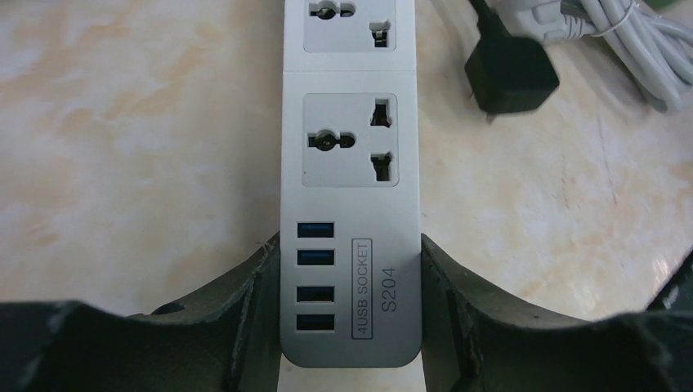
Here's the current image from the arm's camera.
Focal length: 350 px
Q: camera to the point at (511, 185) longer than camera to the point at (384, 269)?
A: Yep
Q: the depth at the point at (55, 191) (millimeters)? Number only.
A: 131
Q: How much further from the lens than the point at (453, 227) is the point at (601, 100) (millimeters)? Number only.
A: 45
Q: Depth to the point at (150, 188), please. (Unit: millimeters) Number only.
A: 141
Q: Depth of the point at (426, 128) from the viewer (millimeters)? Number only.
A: 183
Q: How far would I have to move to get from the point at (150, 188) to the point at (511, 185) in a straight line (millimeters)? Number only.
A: 178
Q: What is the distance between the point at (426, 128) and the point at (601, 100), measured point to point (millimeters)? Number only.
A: 133
